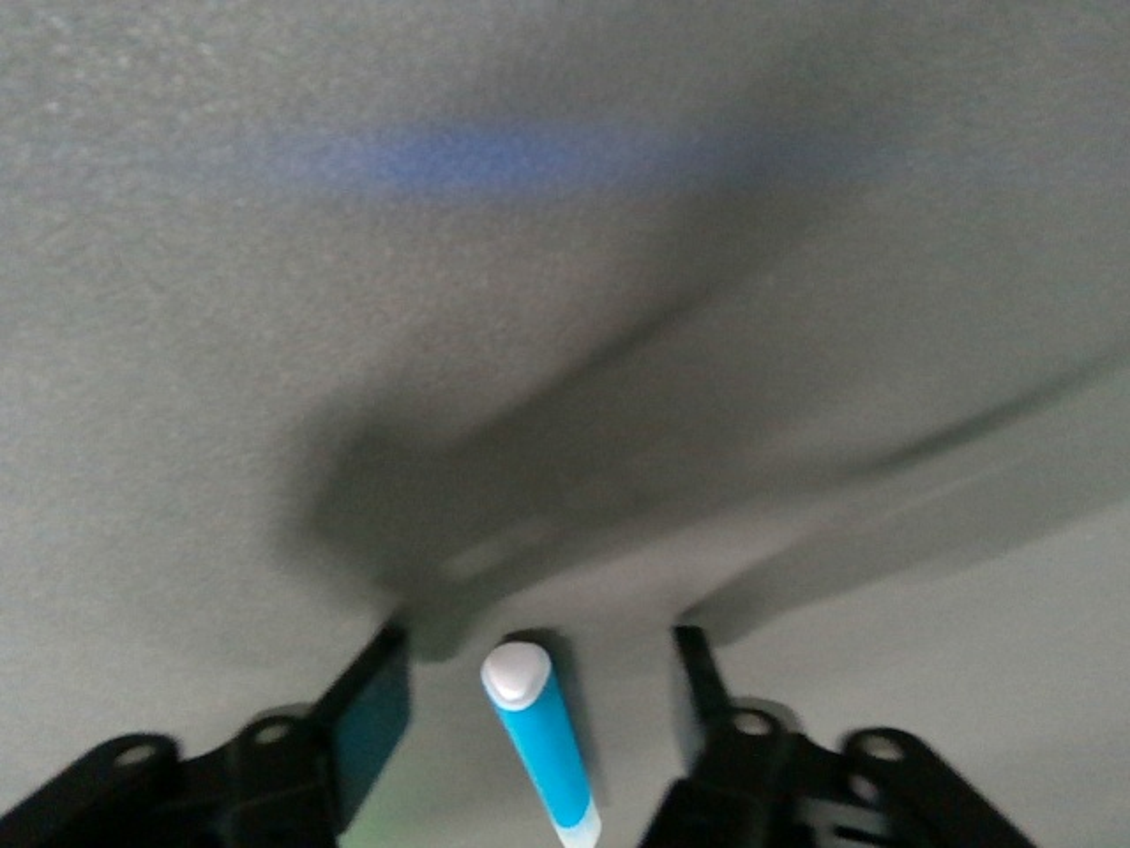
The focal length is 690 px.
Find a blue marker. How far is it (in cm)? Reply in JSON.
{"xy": [519, 681], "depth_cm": 14.1}
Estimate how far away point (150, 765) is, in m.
0.101
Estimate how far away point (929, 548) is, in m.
0.132
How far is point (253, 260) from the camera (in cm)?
8.0
